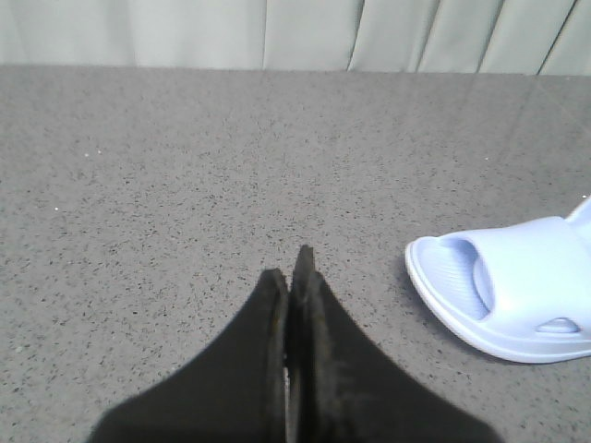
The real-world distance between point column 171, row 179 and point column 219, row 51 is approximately 0.23 meters.
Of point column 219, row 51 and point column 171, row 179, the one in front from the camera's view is point column 171, row 179.
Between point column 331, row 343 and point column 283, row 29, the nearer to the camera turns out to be point column 331, row 343.
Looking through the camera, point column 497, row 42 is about 0.64 meters away.
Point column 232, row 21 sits 0.56 meters from the camera.
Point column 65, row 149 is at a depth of 0.45 meters.
